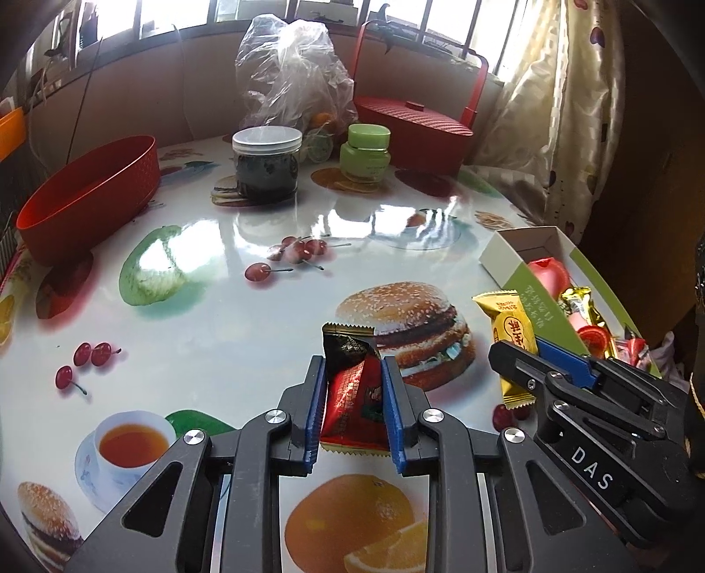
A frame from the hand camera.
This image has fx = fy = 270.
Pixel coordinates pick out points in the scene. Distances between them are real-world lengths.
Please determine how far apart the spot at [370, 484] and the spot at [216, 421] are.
Approximately 3.3 inches
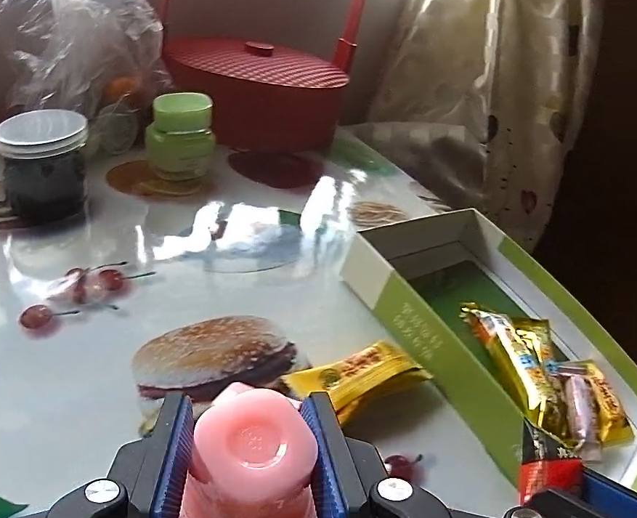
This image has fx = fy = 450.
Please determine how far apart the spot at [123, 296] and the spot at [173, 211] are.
Approximately 3.8 inches
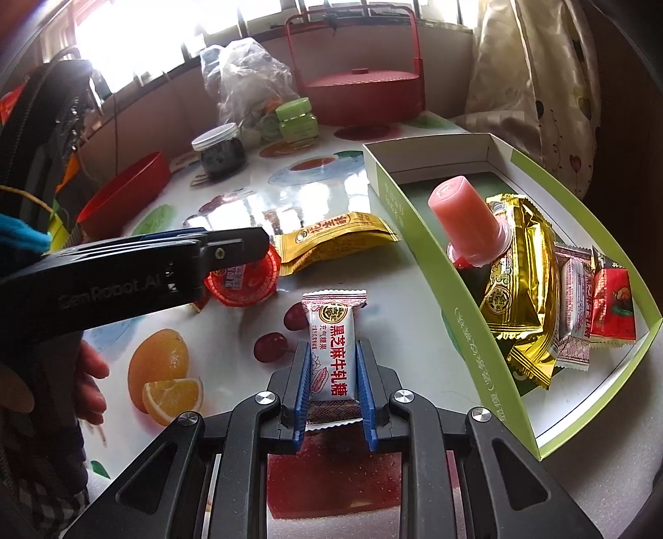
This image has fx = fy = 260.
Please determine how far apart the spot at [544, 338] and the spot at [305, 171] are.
Approximately 10.4 inches
